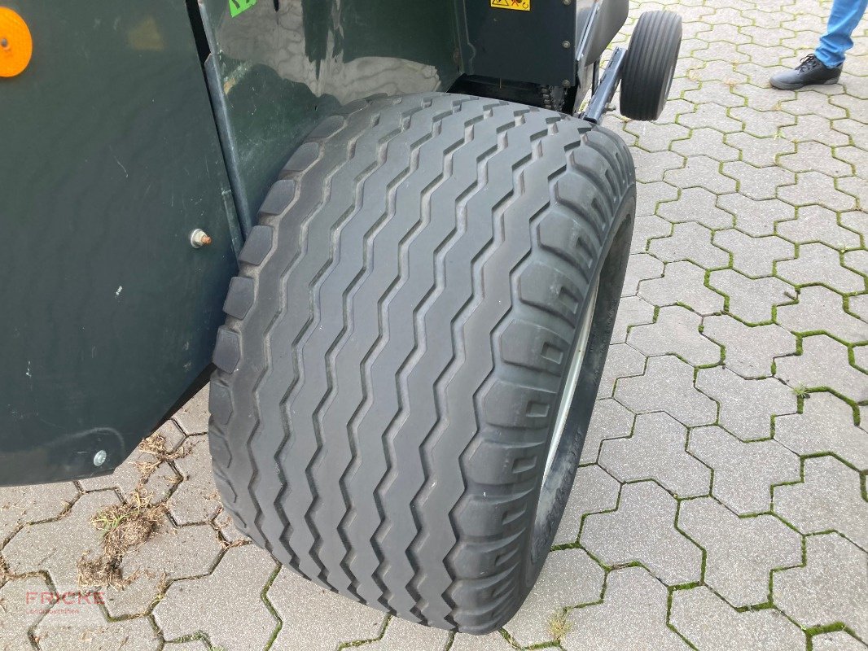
Operator: Say the depth of the grey paver at (738,549). Give it in meters.
Robot: 1.73 m
Operator: Range to the metal bracket at (606,88) (meters)?
Robot: 2.25 m
Operator: Between the wheel rim at (572,380) and the grey sneaker at (806,75), which is further from where the shot was taken?
Robot: the grey sneaker
